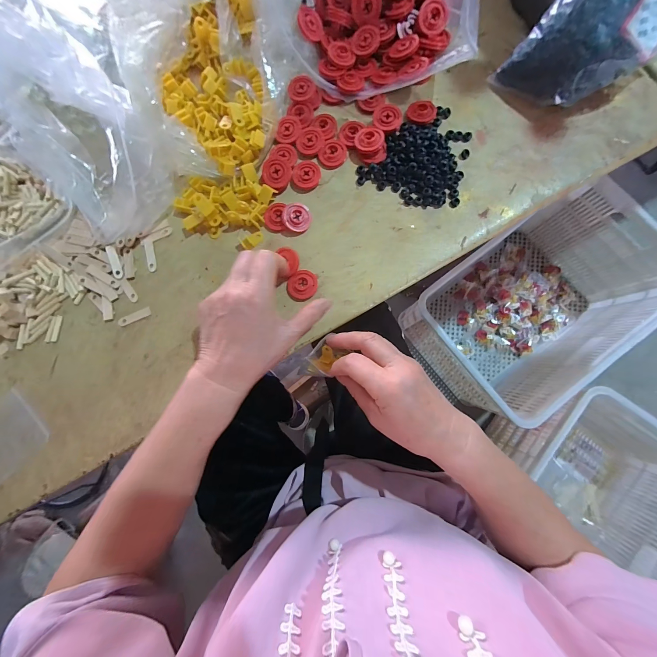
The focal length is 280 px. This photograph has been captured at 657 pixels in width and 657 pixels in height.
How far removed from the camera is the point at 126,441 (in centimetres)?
29.7

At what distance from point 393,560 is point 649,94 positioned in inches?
21.69

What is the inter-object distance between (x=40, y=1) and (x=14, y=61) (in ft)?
0.366

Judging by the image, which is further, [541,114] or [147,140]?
[541,114]

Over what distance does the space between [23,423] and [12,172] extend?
0.303m

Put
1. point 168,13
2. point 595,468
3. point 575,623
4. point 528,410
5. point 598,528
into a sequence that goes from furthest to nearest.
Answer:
point 595,468, point 598,528, point 528,410, point 168,13, point 575,623

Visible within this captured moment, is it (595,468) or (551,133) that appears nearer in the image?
(551,133)

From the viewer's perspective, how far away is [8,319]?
12.29 inches

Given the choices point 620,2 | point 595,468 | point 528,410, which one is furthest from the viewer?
point 595,468

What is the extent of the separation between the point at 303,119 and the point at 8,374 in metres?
0.448

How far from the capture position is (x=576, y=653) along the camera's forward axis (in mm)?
178

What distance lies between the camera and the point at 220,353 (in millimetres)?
242

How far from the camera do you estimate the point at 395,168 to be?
31.0 cm

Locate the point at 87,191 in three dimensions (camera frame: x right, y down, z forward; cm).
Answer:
(-28.0, -15.9, 32.2)

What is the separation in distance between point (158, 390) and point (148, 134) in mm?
265

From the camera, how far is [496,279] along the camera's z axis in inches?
38.87

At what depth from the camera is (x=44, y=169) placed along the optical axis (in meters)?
0.319

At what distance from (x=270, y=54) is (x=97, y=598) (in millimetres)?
536

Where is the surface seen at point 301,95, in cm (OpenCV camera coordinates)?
(-3.2, -27.5, 32.6)

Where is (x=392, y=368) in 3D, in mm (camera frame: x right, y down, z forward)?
(55, 35, 240)

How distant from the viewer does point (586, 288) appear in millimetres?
975

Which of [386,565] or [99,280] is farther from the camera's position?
[99,280]

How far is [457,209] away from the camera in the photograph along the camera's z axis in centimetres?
30.9
